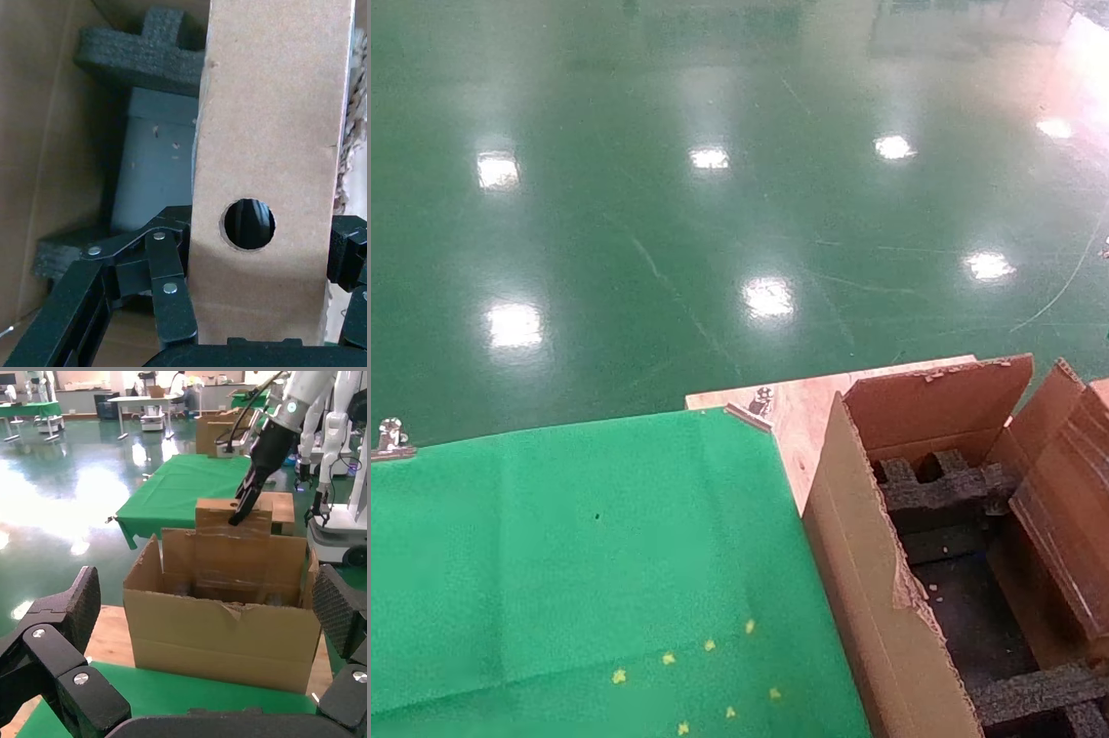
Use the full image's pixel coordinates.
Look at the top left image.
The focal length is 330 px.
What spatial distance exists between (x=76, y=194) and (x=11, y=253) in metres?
0.119

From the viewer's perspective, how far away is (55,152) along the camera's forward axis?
1.366ft

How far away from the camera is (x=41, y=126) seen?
38.3cm

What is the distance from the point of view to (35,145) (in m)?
0.382

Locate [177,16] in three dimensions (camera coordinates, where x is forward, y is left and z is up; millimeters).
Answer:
(371, 6, 184)

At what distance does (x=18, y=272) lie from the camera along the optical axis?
399 mm

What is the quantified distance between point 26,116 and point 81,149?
4.46 inches

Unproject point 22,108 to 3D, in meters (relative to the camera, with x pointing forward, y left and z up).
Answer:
(0.352, 0.156, 0.073)

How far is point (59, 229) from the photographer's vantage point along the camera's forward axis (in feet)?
1.497

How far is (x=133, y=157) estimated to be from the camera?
52.8 centimetres

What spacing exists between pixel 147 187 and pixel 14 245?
0.201 metres

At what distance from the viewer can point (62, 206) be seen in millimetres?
452

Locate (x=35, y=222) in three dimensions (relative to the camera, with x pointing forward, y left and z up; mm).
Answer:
(407, 168, -45)

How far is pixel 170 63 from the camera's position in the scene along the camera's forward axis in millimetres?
380

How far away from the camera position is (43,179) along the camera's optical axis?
407 millimetres

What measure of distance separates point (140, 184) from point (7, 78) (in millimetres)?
242
